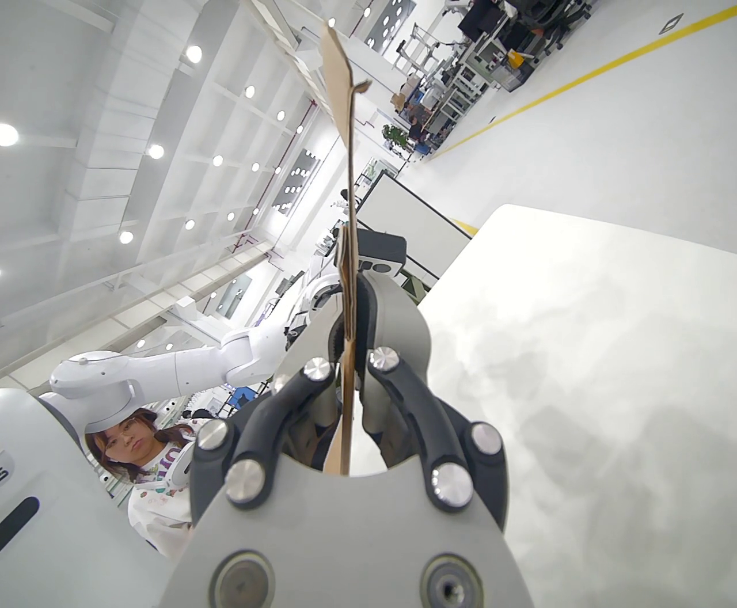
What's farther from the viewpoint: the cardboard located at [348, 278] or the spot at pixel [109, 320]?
The spot at pixel [109, 320]
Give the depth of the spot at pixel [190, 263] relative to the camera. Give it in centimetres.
Roughly 570.9 cm
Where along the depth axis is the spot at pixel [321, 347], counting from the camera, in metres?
Roughly 0.098 m
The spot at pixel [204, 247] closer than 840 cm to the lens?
Yep
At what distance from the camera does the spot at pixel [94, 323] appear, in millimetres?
Roughly 4210 mm
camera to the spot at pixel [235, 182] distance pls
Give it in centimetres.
Roughly 569.7 cm
